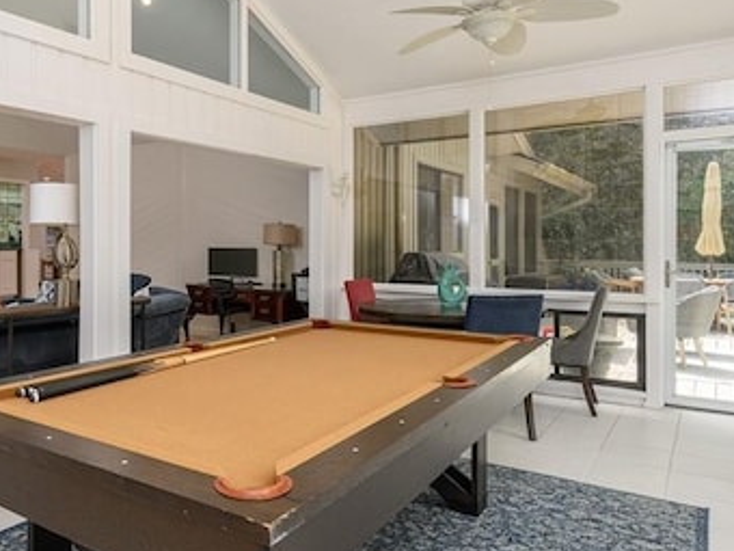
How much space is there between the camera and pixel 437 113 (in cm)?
581

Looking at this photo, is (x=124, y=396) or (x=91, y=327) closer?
(x=124, y=396)

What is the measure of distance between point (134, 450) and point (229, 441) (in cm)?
24

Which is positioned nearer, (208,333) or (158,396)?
(158,396)

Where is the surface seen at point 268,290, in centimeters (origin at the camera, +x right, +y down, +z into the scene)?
(-137, 19, 814)

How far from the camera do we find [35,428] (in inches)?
55.4

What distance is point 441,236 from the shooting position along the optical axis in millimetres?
5862

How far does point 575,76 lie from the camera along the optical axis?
5.29 m

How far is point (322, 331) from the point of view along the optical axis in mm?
3481

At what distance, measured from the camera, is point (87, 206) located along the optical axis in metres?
3.43

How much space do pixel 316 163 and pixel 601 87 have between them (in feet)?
8.14

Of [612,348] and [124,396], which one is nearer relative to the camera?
[124,396]

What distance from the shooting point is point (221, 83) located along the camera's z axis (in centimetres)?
450

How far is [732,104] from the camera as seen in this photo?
492 cm

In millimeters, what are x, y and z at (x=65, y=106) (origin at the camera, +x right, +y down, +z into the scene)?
(-1763, -984, 3246)

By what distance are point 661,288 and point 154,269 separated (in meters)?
6.80

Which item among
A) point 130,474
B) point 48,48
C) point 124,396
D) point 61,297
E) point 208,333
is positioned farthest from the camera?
point 208,333

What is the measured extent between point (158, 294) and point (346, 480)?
4.06 meters

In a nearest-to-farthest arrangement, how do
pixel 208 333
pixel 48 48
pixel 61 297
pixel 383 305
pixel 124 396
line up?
pixel 124 396
pixel 48 48
pixel 61 297
pixel 383 305
pixel 208 333

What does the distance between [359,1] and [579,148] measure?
2217 mm

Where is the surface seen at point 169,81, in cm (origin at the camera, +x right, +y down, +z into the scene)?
(-138, -135, 395)

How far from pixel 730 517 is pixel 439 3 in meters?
3.65

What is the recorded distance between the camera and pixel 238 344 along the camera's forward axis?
282 centimetres
